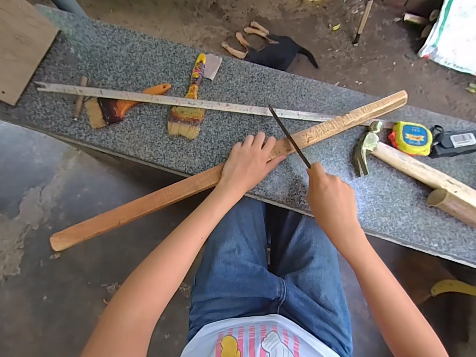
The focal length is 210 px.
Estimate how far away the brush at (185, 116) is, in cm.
47.1
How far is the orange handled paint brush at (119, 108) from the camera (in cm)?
46.7
